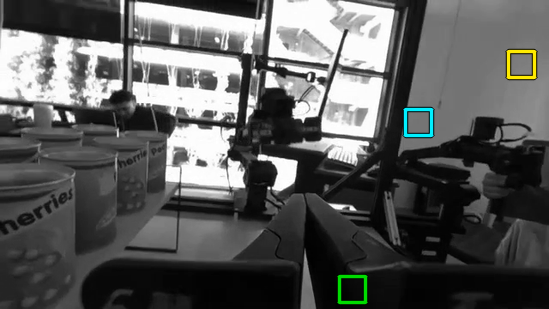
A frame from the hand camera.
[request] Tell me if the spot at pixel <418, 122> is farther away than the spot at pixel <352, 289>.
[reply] Yes
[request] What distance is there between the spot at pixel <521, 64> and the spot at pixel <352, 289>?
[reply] 11.7 feet
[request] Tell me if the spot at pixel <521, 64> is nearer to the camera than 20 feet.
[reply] Yes
